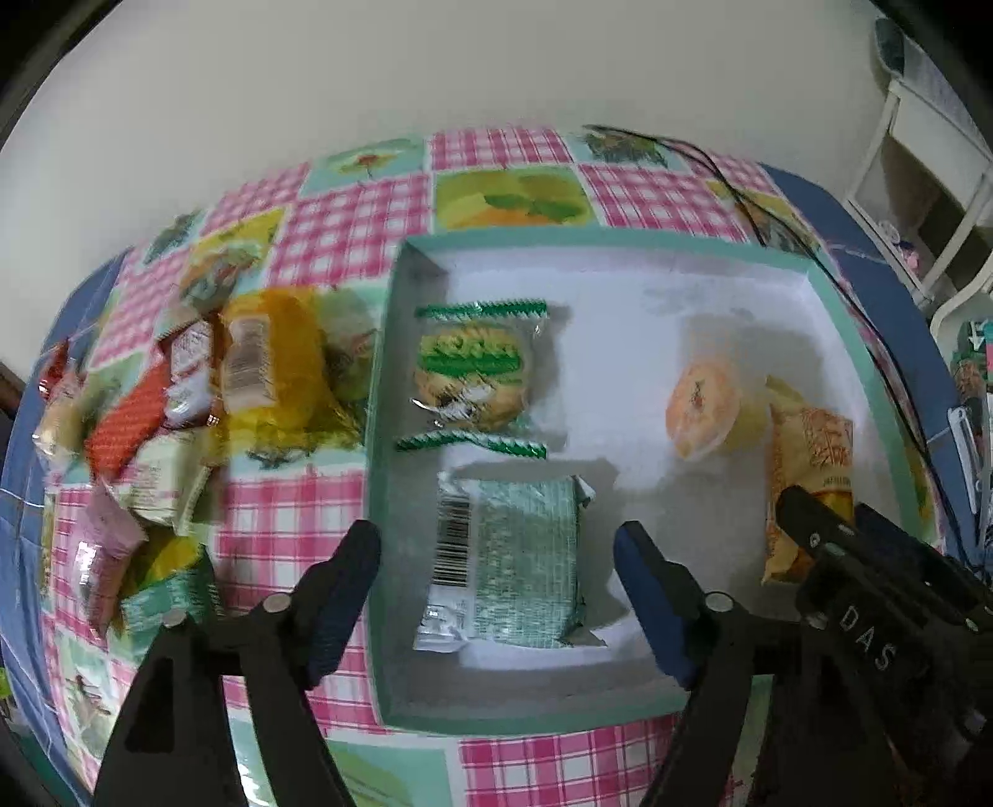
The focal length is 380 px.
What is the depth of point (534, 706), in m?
0.121
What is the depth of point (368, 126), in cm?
28.1
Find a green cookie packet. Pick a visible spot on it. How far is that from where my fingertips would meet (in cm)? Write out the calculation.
Where the fingertips would meet: pixel (494, 525), depth ≈ 13.1 cm
Green cookie packet: pixel (504, 581), depth ≈ 11.8 cm
Ahead = object depth − fingertip depth = 11.8 − 13.1 = -1.3 cm
Right of the fingertips ≈ 0.4 cm
Down from the fingertips ≈ 1.6 cm
Total distance = √(ahead² + right² + down²) = √((-1.3)² + 0.4² + 1.6²) = 2.1 cm
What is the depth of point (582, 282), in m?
0.204
